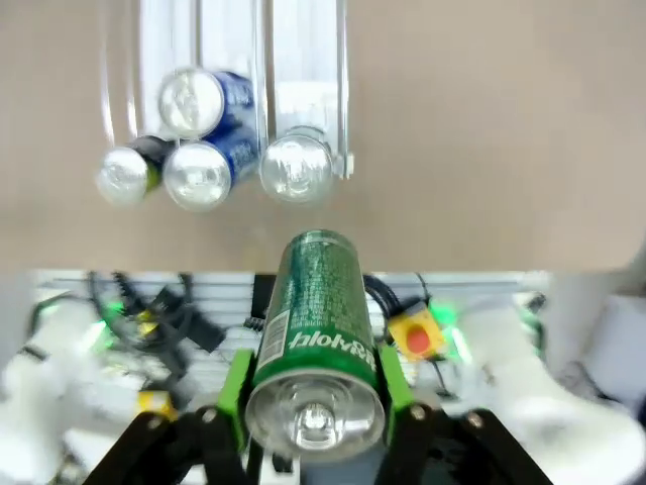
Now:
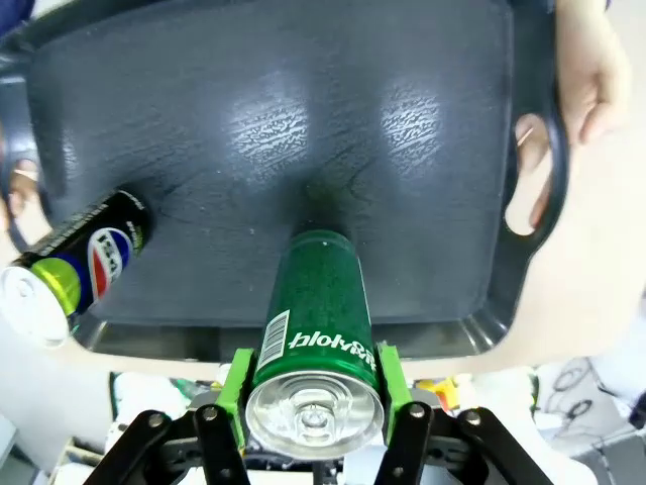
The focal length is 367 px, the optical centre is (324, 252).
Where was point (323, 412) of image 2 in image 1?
moved
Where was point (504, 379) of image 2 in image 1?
[500, 319]
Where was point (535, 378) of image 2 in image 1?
[537, 328]
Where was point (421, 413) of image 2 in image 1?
on the gripper
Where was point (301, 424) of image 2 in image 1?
moved
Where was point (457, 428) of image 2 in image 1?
on the gripper
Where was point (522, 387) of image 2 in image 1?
[523, 331]
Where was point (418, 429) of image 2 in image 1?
on the gripper
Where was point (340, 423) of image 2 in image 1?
moved
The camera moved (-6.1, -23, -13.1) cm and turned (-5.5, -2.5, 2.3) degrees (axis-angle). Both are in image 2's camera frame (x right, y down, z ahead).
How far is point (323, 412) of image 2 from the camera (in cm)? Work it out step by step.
In image 1: it moved, so can't triangulate
Depth ≈ 11.2 cm
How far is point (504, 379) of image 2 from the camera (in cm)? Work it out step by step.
In image 1: (500, 319)
Lens distortion: too large to triangulate
Depth ≈ 70.4 cm
